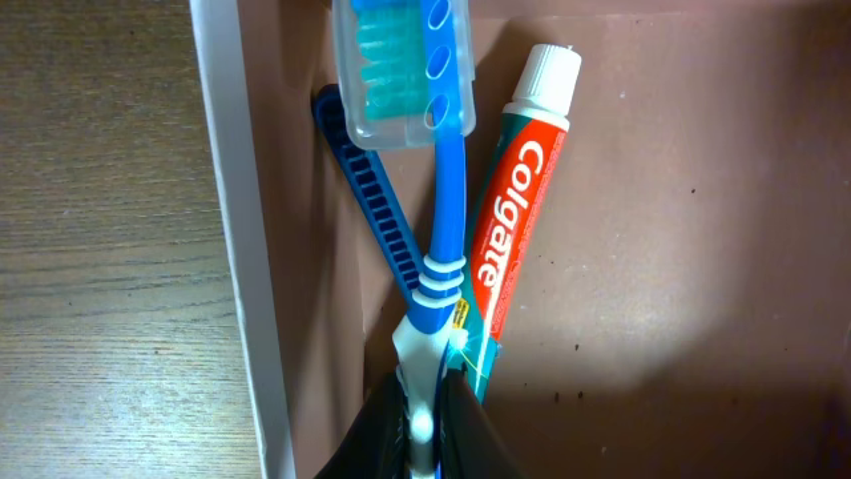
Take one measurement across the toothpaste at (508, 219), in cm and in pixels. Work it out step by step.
Physical span: about 2.0 cm
Edge pixels: (477, 210), (534, 228)
Span in the image = sqrt((534 - 477)^2 + (228 - 210)^2) = 60 px
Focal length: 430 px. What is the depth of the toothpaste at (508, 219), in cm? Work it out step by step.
Distance = focal length * physical span / span in the image = 430 * 2.0 / 60 = 14.3 cm
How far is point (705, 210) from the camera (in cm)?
15.6
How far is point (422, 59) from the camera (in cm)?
7.9
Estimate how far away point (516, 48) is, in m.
0.145
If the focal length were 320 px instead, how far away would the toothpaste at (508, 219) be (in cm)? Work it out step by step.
Distance = focal length * physical span / span in the image = 320 * 2.0 / 60 = 10.7 cm
